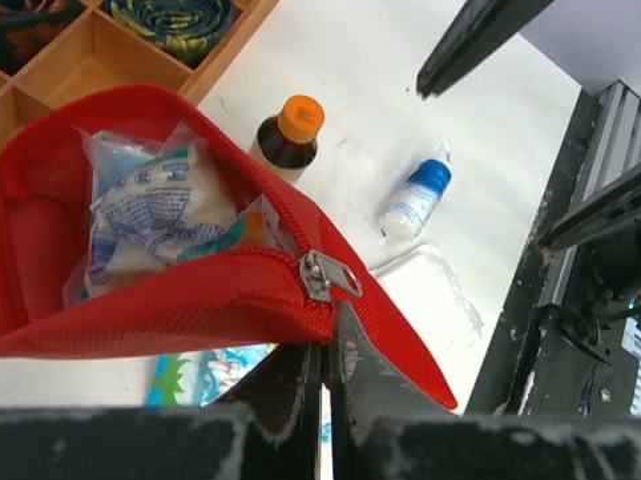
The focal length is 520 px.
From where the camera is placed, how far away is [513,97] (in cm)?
59.2

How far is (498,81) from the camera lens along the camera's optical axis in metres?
0.59

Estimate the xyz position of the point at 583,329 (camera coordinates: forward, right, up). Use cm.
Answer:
(48.1, 24.9, -8.4)

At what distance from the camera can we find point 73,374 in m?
0.32

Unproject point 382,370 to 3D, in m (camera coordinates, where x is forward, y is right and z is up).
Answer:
(0.093, 0.011, -0.023)

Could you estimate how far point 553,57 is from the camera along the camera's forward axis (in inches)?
27.74

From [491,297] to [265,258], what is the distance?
15.56 inches

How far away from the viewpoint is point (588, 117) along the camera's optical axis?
64.7 cm

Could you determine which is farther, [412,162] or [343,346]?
[412,162]

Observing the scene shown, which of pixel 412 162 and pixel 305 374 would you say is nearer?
pixel 305 374

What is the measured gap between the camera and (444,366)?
16.46 inches

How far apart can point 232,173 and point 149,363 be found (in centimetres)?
22.8

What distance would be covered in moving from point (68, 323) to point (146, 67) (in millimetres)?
326

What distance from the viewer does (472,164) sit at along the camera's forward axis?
0.52 metres

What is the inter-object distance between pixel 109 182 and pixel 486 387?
1.200 ft

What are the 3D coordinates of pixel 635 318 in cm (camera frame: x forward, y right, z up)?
(52.7, 32.7, -8.2)

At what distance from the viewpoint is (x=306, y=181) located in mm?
440

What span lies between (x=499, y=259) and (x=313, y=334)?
41.7cm

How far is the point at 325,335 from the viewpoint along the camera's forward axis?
4.33 inches

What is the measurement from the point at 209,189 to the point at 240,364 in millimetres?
211

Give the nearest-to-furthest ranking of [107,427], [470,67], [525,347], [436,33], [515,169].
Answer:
[107,427] → [470,67] → [525,347] → [515,169] → [436,33]

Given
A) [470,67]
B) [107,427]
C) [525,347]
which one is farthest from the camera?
[525,347]

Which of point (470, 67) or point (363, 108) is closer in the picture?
point (470, 67)
